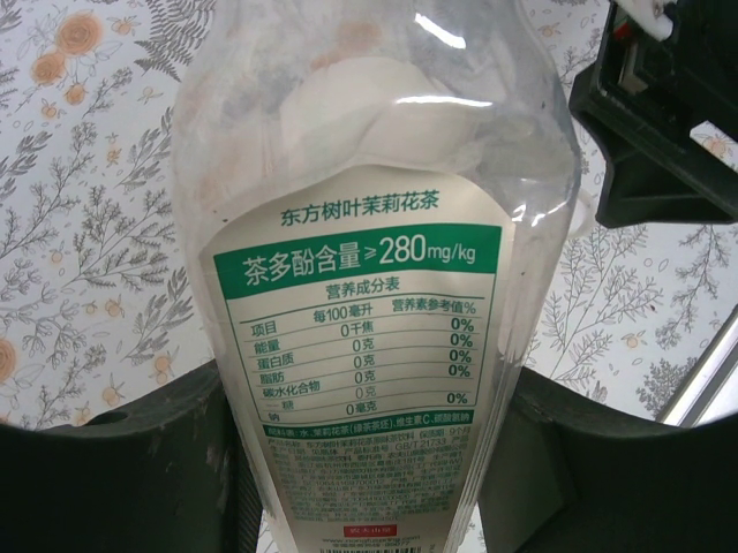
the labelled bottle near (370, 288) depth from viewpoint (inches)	3.1
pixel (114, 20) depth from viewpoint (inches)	15.9
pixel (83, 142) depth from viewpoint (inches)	15.2
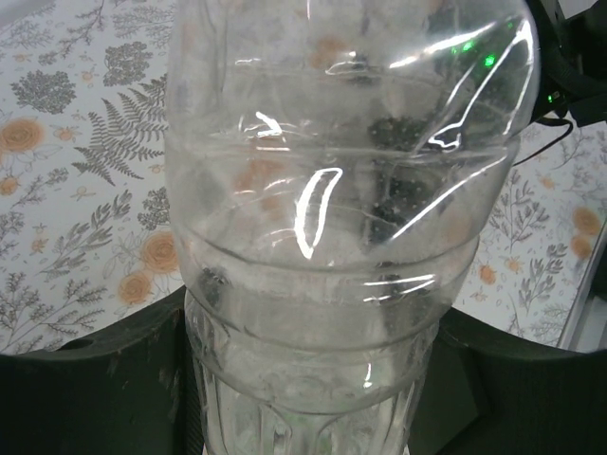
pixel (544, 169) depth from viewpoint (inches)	19.2
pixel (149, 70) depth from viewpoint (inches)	17.1
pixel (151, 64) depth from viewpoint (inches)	17.2
